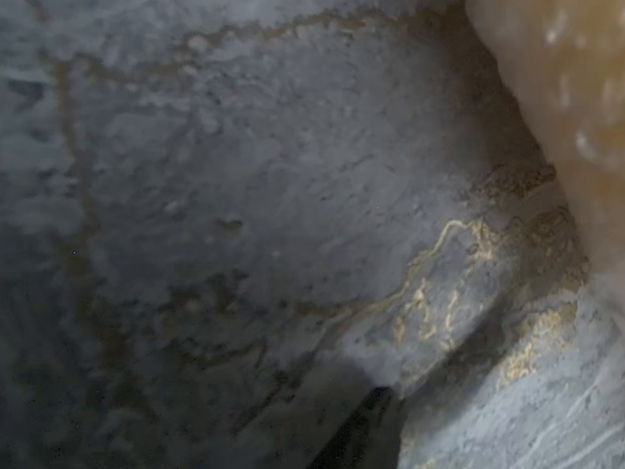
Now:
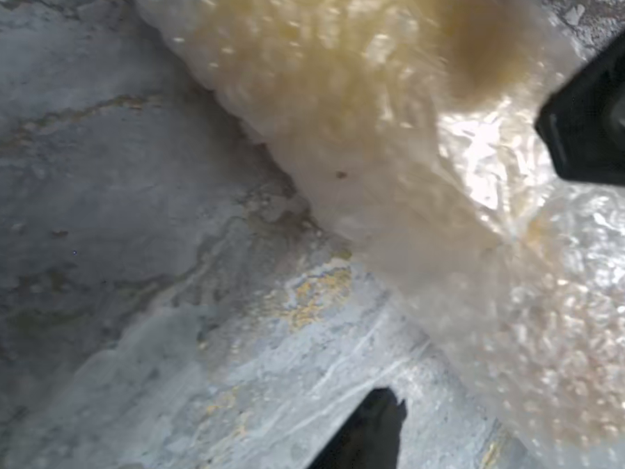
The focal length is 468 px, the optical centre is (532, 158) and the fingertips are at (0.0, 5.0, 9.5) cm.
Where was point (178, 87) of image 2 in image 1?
[405, 7]
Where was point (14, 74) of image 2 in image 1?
out of view
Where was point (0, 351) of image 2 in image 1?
[140, 399]
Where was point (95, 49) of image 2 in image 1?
out of view
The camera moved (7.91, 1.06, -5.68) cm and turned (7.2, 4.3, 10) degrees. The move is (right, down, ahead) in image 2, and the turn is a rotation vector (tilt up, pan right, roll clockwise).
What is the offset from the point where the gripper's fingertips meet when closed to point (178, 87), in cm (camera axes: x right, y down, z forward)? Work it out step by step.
Same point in image 1: (405, 7)
Lens distortion: small
With the camera's turn undone = (405, 7) rotated by (-7.2, -4.3, -10) degrees = (352, 93)
Parallax in x = 352 - 178 = 174 px
Pixels from centre = 352 - 532 = -180 px
Depth = (focal length * move right - pixels from centre * move ahead) / parallax = (468 * 7.91 - (-180) * (-5.68)) / 174 = (3701.88 - 1022.4) / 174 = 2679.48 / 174 = 15.4 cm
Right of the camera = (x - centre x) * depth / focal length = (178 - 532) * 15.4 / 468 = -11.6 cm
Down from the camera = (y - centre y) * depth / focal length = (87 - 158) * 15.4 / 468 = -2.3 cm
Offset = (right, down, depth) - fingertips = (-11.6, -2.3, 15.4) - (0.0, 5.0, 9.5) = (-11.6, -7.3, 5.9) cm
Between the fingers? no
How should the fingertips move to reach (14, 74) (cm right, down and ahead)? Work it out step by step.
Same point in image 1: out of view, so can't triangulate
Estimated depth ≈ 13.3 cm
Right of the camera ≈ -14.8 cm
Down from the camera ≈ -2.2 cm
Offset = (right, down, depth) - fingertips = (-14.8, -2.2, 13.3) - (0.0, 5.0, 9.5) = (-14.8, -7.2, 3.8) cm
Between the fingers? no
